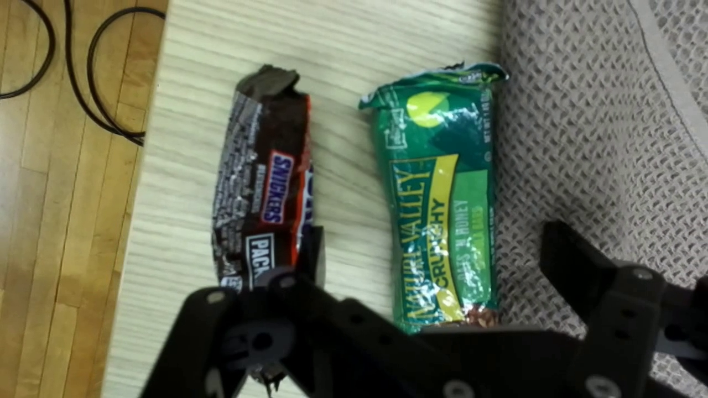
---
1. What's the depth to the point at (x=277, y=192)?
approx. 14.6 cm
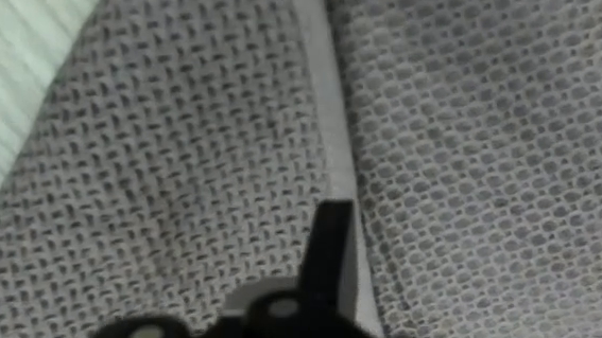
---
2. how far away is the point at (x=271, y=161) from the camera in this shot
approx. 21.7 cm
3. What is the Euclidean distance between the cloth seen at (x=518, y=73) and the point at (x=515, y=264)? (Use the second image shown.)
approx. 6.3 cm
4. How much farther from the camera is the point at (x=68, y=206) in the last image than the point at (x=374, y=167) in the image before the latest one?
4.5 cm
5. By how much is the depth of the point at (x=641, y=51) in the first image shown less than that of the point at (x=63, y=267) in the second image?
7.7 cm
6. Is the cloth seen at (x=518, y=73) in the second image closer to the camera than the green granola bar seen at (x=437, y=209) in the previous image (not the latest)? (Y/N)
N
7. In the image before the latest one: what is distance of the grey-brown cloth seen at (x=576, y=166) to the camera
approx. 15.2 cm
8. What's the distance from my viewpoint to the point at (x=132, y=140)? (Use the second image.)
approx. 20.3 cm
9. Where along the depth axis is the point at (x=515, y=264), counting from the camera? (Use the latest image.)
approx. 23.3 cm
